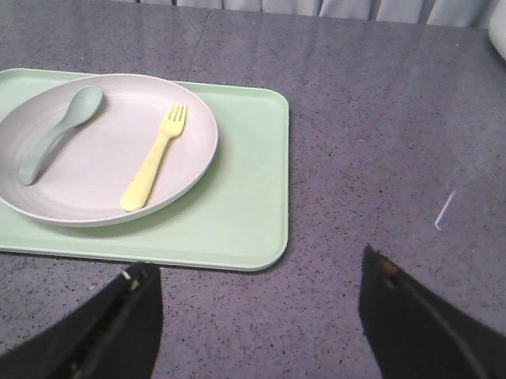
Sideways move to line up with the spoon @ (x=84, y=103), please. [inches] left: 8 inches
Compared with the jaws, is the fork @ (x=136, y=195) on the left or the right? left
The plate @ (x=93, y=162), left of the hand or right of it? left
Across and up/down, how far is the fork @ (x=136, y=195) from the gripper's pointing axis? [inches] left: 5 inches, down: 3 inches
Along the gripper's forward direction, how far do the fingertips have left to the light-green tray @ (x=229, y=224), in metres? approximately 0.23 metres
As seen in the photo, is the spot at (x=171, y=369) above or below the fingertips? below
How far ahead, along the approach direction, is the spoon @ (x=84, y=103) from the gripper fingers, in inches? approximately 14 inches
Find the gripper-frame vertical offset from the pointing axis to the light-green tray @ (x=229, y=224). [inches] down: 4 inches
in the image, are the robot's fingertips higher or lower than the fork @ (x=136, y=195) lower
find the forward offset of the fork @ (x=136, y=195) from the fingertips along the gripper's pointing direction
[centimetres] approximately 25 centimetres
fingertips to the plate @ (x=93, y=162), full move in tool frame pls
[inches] left: 7 inches, down: 2 inches, forward: 11 inches
